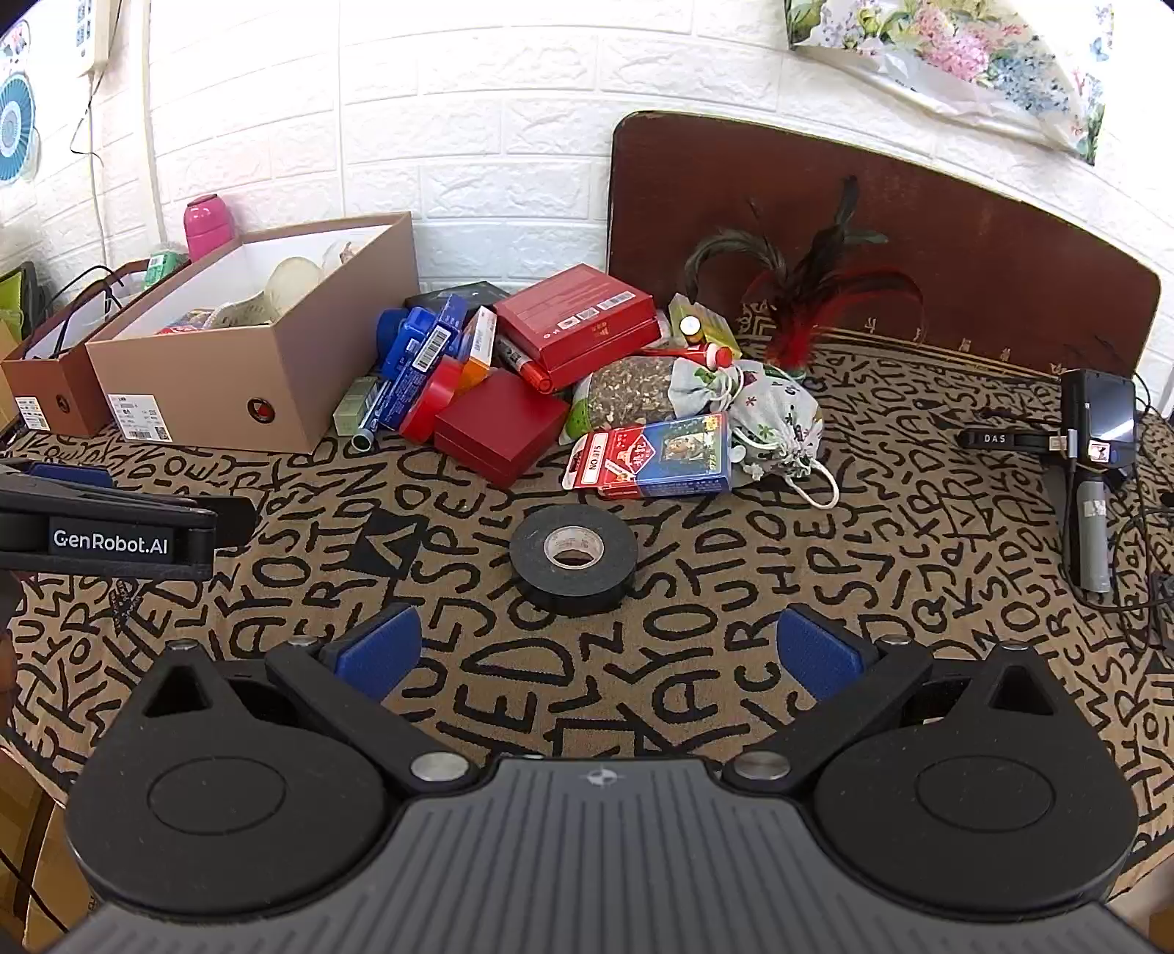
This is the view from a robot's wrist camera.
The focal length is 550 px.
A guess about which side of the black tape roll the pink bottle at [210, 227] is on turned out correct. Which side was guessed, left or right? Left.
A speaker who always confuses left and right asks for 'the right one' of the pink bottle at [210, 227] and the black tape roll in this picture. Which do they actually want, the pink bottle at [210, 227] or the black tape roll? The pink bottle.
Would `dist(the pink bottle at [210, 227]) < dist(the black tape roll)` evaluate to true, with dist measured from the camera? No.
